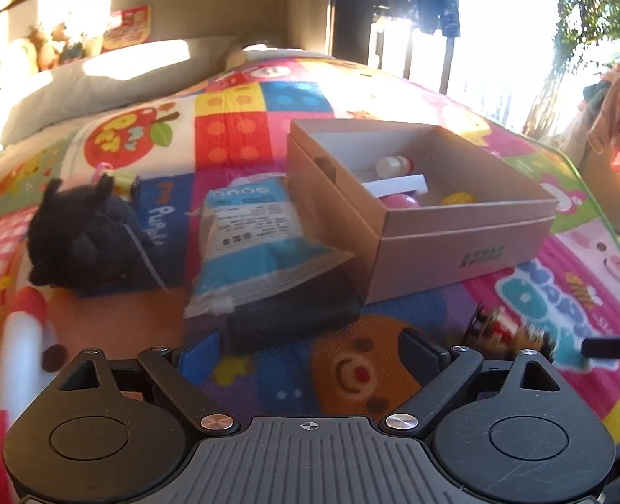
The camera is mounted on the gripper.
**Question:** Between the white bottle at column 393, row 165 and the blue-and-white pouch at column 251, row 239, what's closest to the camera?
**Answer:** the blue-and-white pouch

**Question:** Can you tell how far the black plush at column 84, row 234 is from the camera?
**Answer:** 15.0 centimetres

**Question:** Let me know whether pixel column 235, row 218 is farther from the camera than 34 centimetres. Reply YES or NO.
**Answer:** NO

